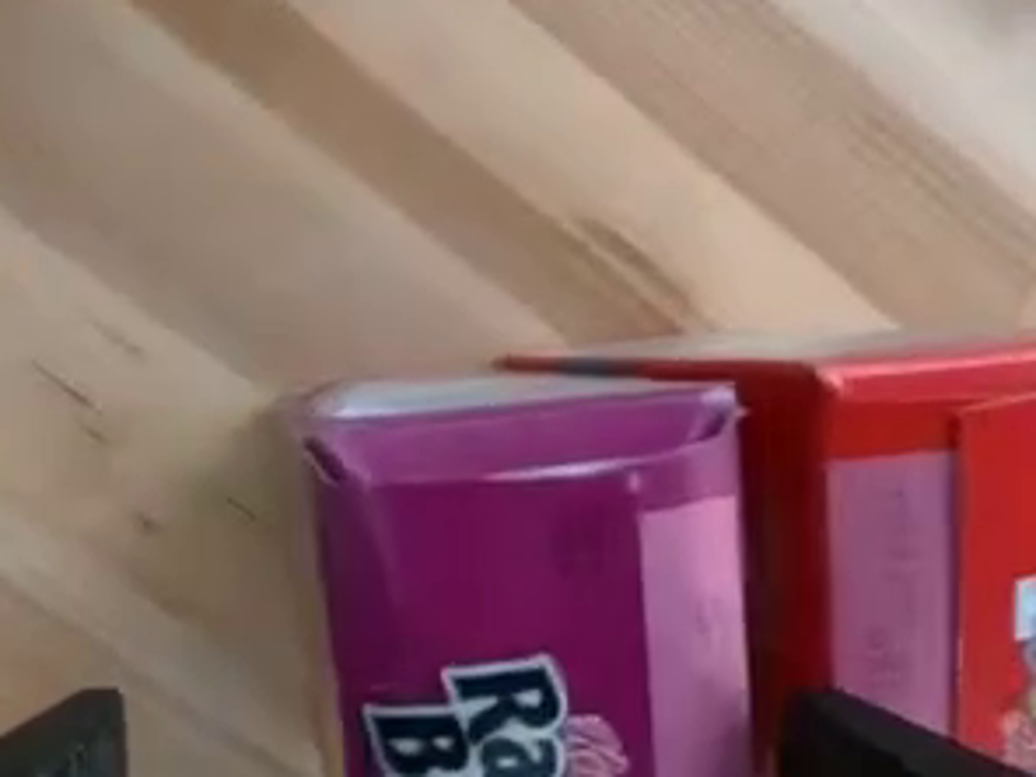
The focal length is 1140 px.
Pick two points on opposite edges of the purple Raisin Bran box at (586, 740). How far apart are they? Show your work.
Actual size: about 3.7 cm
Opposite edges: (344, 759), (745, 729)
Apparent size = sqrt((745 - 344)^2 + (759 - 729)^2) = 402 px
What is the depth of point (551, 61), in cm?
21.6
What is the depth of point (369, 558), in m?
0.095
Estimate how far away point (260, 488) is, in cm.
22.2
